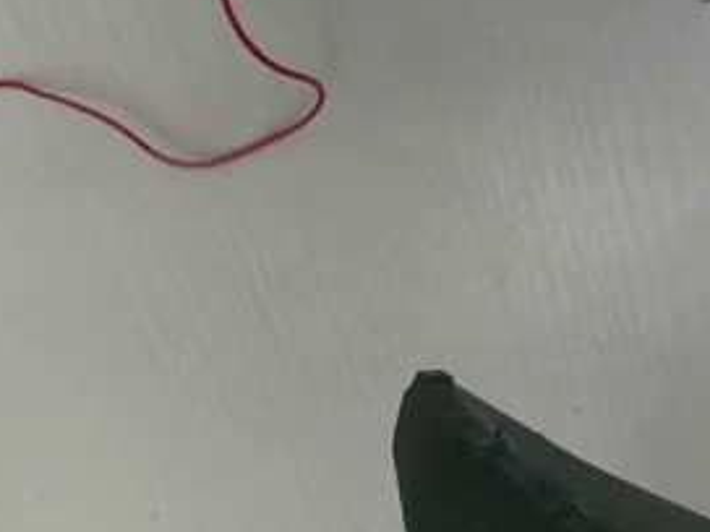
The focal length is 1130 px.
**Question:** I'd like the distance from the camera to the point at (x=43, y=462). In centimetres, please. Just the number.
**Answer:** 36.8

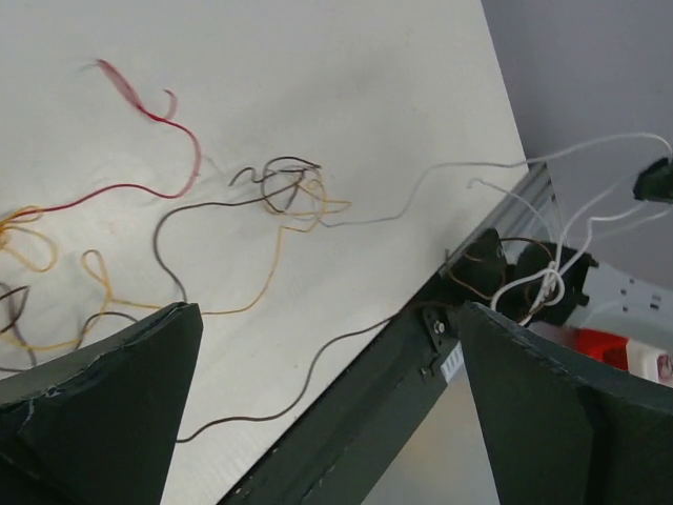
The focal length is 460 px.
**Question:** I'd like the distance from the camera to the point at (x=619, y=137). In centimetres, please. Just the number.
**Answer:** 66.7

